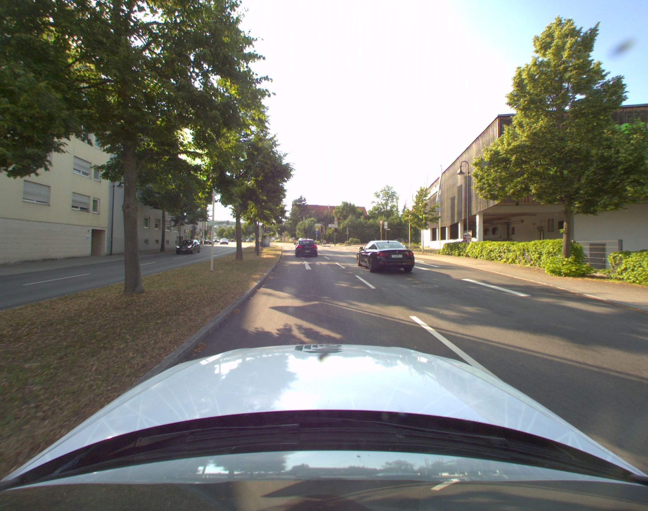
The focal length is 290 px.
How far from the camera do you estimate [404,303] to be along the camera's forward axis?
22.2 feet

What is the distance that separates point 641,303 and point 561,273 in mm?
4547

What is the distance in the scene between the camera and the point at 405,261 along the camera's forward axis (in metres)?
11.7

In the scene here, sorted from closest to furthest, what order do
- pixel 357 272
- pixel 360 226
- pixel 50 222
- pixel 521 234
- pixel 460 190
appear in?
pixel 357 272 < pixel 50 222 < pixel 460 190 < pixel 521 234 < pixel 360 226

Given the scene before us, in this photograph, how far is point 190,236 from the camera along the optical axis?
50.7 metres

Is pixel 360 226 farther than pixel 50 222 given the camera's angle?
Yes

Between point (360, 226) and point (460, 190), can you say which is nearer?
point (460, 190)

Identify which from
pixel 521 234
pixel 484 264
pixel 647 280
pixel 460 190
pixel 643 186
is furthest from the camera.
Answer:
pixel 521 234

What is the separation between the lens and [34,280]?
35.9ft

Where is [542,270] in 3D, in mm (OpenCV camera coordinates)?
(9038, 592, 12354)

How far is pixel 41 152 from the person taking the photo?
12.3 ft

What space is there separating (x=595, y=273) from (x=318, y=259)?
46.7 feet

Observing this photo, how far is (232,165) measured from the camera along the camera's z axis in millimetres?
7337

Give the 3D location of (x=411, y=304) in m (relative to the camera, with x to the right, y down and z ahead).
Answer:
(1.95, 1.07, 6.63)

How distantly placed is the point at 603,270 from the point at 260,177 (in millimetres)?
15118

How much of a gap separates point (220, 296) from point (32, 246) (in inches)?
719

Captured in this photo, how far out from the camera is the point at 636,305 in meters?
6.27

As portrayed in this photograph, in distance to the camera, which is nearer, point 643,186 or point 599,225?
point 643,186

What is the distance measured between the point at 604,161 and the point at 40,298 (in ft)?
54.4

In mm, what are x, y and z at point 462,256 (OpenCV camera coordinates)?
(9912, 31, 21136)

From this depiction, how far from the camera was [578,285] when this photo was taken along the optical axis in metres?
8.83

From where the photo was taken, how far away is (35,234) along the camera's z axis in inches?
671

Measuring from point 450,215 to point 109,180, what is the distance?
28359 millimetres
